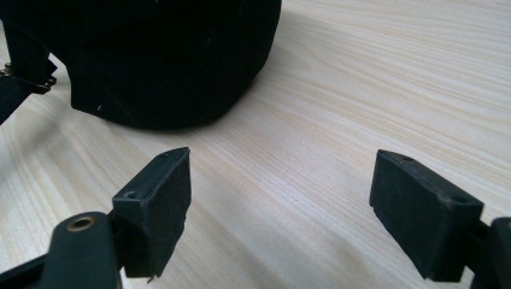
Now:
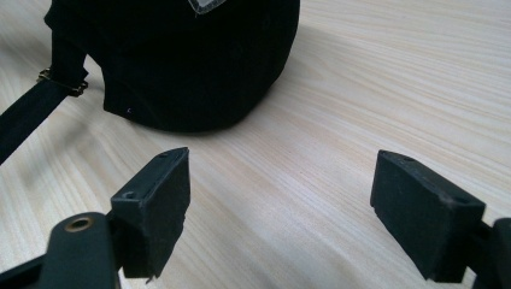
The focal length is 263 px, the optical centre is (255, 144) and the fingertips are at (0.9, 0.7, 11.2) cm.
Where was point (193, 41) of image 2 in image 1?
[162, 30]
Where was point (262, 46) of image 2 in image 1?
[241, 35]
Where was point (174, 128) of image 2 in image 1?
[149, 125]
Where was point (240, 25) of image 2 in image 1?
[214, 12]
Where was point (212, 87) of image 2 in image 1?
[188, 81]
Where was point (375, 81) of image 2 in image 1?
[365, 70]
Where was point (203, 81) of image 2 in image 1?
[177, 75]
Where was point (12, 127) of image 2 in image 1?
out of view
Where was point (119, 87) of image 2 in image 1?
[85, 83]
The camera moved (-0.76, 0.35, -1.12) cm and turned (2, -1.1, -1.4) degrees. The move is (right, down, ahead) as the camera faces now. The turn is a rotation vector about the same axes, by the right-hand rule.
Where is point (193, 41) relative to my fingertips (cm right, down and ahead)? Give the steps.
Match in image 1: (162, 30)
Lens distortion: small
With the camera's turn undone = (162, 30) rotated by (-2, 1.1, 1.4) degrees = (172, 39)
Parallax in x = 172 - 193 = -21 px
Pixels from centre = 172 - 255 = -83 px
Depth = (focal length * move right - pixels from centre * move ahead) / parallax = (263 * (-0.76) - (-83) * (-1.12)) / (-21) = (-199.88 - 92.96) / (-21) = -292.84 / (-21) = 13.9 cm
Right of the camera = (x - centre x) * depth / focal length = (193 - 255) * 13.9 / 263 = -3.3 cm
Down from the camera = (y - centre y) * depth / focal length = (41 - 144) * 13.9 / 263 = -5.4 cm
From the fingertips = (right, down, depth) - fingertips = (-3.3, -5.4, 13.9) - (0.9, 0.7, 11.2) = (-4.2, -6.1, 2.7) cm
Between the fingers? no
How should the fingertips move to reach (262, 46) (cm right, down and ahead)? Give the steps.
Match in image 1: (241, 35)
Lens distortion: small
With the camera's turn undone = (241, 35) rotated by (-2, 1.1, 1.4) degrees = (249, 45)
Parallax in x = 249 - 262 = -13 px
Pixels from centre = 249 - 255 = -6 px
Depth = (focal length * move right - pixels from centre * move ahead) / parallax = (263 * (-0.76) - (-6) * (-1.12)) / (-13) = (-199.88 - 6.72) / (-13) = -206.6 / (-13) = 15.9 cm
Right of the camera = (x - centre x) * depth / focal length = (262 - 255) * 15.9 / 263 = 0.4 cm
Down from the camera = (y - centre y) * depth / focal length = (46 - 144) * 15.9 / 263 = -5.9 cm
From the fingertips = (right, down, depth) - fingertips = (0.4, -5.9, 15.9) - (0.9, 0.7, 11.2) = (-0.5, -6.6, 4.7) cm
Between the fingers? no
